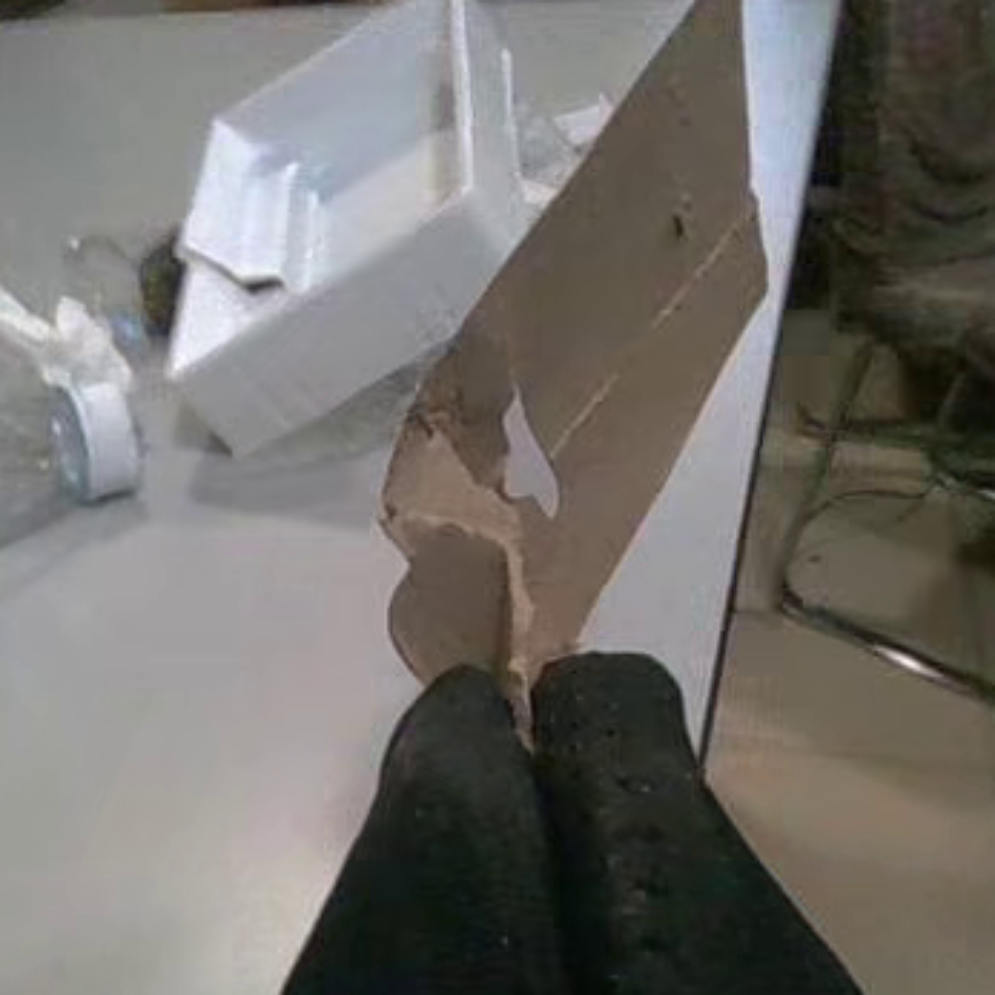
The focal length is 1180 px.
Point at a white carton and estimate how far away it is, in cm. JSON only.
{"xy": [354, 216], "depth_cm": 37.4}
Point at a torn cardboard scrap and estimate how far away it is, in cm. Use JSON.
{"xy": [609, 322], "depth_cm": 12.8}
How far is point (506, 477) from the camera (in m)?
0.12
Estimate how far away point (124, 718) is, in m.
0.25
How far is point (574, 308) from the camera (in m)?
0.12
